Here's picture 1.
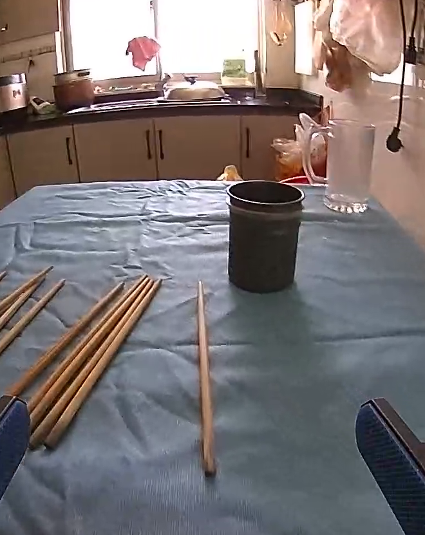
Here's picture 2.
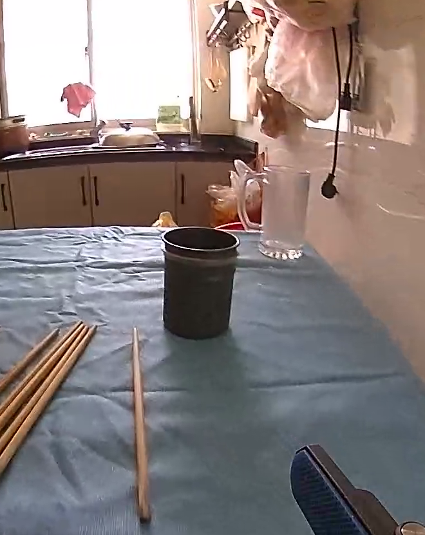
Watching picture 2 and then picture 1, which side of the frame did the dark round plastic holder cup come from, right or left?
left
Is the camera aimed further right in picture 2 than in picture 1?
yes
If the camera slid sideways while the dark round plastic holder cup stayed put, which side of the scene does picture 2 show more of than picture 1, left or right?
right
